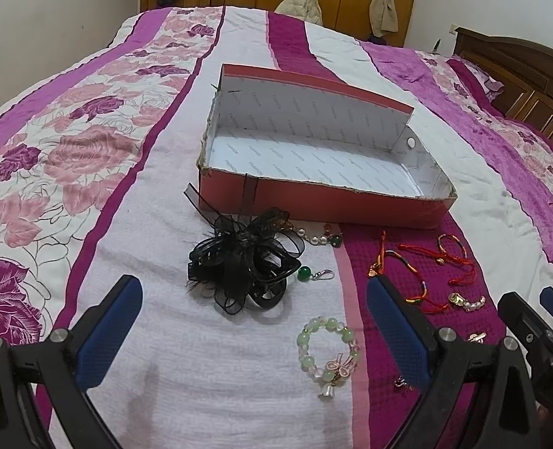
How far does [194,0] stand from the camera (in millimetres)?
2007

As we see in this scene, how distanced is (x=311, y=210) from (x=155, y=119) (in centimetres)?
23.6

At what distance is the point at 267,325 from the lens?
0.545 feet

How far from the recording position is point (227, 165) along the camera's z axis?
0.889ft

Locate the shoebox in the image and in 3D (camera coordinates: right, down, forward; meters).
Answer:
(325, 154), at (0.064, -0.088, 0.325)

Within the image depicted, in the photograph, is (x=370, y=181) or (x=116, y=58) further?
(x=116, y=58)

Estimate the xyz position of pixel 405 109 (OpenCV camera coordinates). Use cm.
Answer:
(18.4, -15.5, 31.3)

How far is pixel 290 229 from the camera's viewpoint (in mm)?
228

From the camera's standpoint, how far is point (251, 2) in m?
1.862

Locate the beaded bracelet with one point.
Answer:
(328, 357)

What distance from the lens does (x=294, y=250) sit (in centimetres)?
21.3

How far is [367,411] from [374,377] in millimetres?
25

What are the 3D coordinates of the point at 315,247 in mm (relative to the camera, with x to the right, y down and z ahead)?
(32, 19, 220)

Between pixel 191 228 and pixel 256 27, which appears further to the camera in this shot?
pixel 256 27

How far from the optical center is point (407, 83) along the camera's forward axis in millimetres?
900

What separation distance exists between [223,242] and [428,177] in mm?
279

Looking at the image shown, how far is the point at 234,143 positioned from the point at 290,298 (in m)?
0.198

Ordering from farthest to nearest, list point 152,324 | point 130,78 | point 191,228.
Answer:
point 130,78, point 191,228, point 152,324

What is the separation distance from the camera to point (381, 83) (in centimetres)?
73.3
